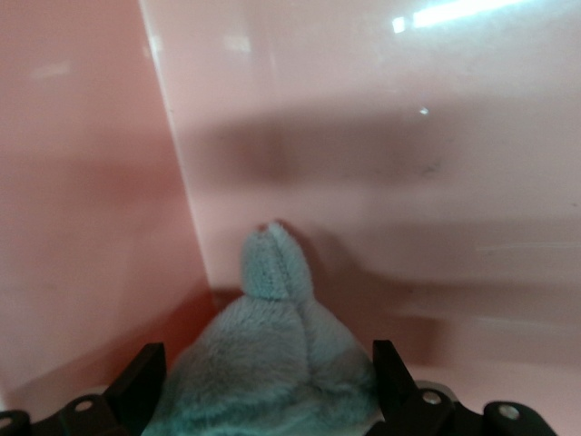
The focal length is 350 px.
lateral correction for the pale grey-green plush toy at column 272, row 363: 0.3 cm to the right
